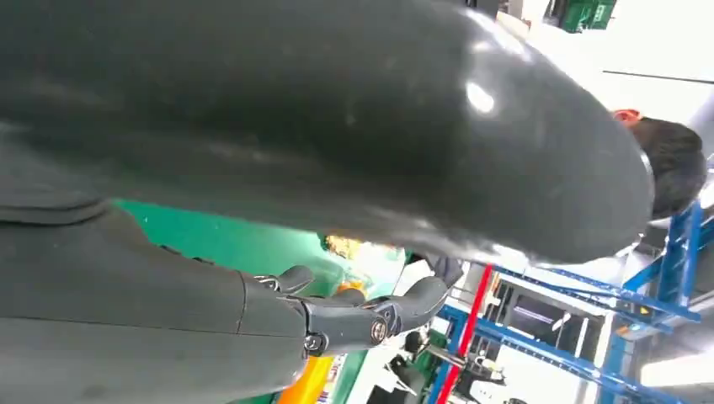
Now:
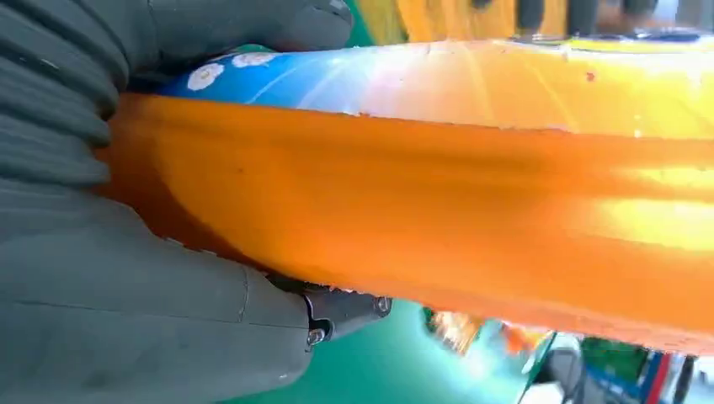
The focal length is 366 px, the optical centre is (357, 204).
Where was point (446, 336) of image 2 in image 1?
[340, 249]
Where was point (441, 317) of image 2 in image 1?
[335, 236]
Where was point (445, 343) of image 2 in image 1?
[340, 254]
